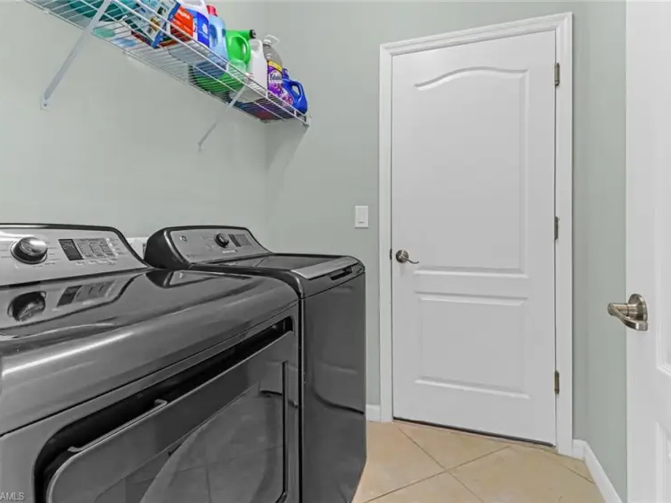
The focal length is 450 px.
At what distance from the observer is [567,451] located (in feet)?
6.75

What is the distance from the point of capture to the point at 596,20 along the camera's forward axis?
70.9 inches

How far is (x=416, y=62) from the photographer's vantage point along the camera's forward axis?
2.34m

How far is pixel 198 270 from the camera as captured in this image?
1.28 meters

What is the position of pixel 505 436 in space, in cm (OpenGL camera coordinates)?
(84, -91, -221)

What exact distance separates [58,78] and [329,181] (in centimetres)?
144

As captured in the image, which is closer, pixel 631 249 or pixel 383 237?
pixel 631 249

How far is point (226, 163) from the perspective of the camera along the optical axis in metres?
2.19

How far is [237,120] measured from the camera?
2.28m

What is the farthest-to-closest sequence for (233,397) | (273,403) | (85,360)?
(273,403) > (233,397) > (85,360)

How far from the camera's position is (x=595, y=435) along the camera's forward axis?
1872 millimetres

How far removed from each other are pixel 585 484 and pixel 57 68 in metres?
2.40

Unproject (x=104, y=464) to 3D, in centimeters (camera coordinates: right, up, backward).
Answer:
(-28, -26, -55)

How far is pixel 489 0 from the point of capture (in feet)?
7.24

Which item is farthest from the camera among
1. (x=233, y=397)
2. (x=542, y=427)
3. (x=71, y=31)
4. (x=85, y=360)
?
(x=542, y=427)

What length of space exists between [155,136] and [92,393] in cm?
138

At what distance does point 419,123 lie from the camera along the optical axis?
7.66ft

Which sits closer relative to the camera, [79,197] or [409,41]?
[79,197]

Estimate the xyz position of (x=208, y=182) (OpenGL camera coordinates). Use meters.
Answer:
(-0.57, 0.31, -2.03)

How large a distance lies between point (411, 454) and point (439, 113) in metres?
1.67

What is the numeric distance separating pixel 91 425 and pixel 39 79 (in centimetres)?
113

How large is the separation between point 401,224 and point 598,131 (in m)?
0.98

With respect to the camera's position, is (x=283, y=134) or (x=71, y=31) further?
(x=283, y=134)
